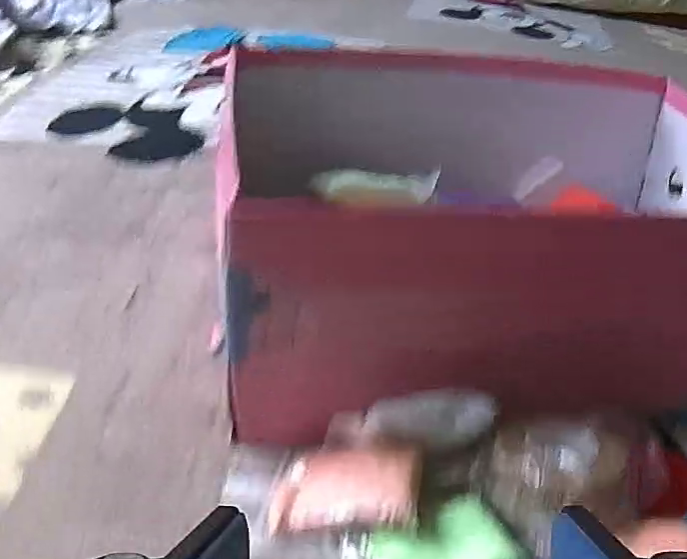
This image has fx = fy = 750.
From where this photo was taken, how far away is the green packet near x=458, y=557? Answer "NOT_FOUND" if you can't see it.
233 millimeters
How far is point x=482, y=310 from me, looking through this camera?
265 millimeters
Is point x=17, y=80 or point x=325, y=408 the nearer one?
point x=325, y=408
